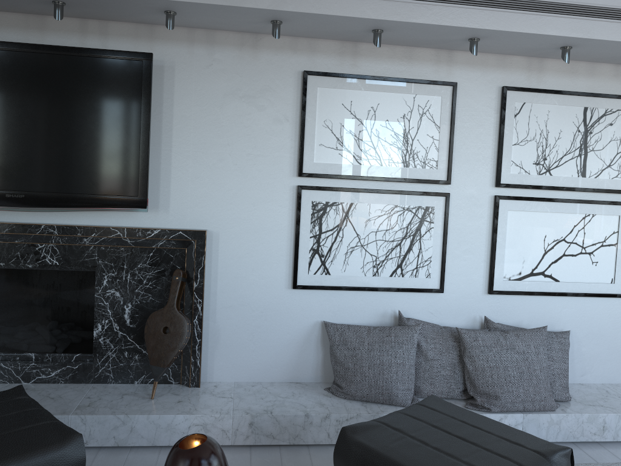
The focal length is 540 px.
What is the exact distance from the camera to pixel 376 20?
7.65 ft

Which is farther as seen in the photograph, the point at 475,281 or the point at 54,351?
the point at 475,281

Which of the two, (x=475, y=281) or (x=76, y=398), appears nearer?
(x=76, y=398)

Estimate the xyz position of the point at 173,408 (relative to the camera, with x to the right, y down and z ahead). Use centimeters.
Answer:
(-60, 87, 237)

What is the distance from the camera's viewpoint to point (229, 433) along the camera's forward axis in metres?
2.33

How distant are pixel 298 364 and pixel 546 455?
1.35m

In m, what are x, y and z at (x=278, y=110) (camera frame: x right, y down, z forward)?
(-0.16, -0.50, 2.66)

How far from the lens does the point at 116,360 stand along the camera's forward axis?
2.60m

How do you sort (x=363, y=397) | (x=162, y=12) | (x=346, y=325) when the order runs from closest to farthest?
(x=162, y=12), (x=363, y=397), (x=346, y=325)

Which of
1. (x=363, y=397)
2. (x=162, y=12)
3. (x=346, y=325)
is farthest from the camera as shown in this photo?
(x=346, y=325)

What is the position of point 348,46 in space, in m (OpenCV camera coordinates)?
(0.19, -0.82, 2.69)

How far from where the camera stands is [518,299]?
2875 millimetres

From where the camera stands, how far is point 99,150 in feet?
8.05

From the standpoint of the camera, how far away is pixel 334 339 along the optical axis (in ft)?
8.70

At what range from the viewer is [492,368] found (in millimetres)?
2540

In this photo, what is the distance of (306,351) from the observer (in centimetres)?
275

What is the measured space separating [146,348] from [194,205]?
0.73 metres

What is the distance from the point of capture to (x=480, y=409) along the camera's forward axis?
2.50 meters

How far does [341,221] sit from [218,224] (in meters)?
0.62

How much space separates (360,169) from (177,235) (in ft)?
3.13

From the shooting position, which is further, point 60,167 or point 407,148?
point 407,148

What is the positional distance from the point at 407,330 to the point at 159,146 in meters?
1.49

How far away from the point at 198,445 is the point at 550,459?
111 centimetres
